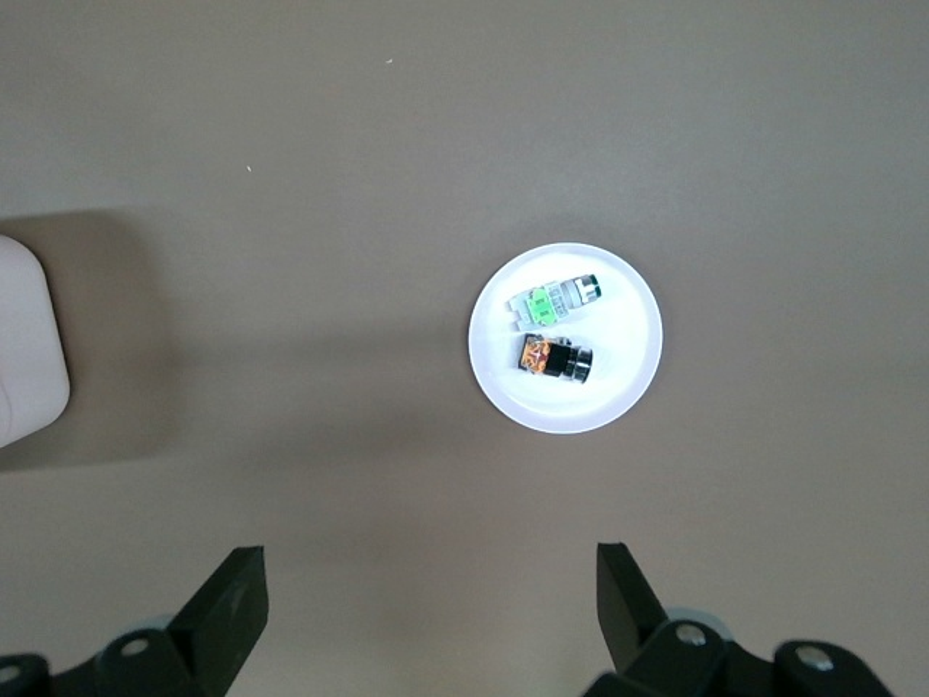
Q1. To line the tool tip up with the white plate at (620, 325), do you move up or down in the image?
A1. That's a move up.

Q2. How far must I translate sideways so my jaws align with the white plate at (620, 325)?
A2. About 16.4 centimeters right.

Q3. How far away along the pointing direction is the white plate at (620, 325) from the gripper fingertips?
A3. Around 39.1 centimeters forward.

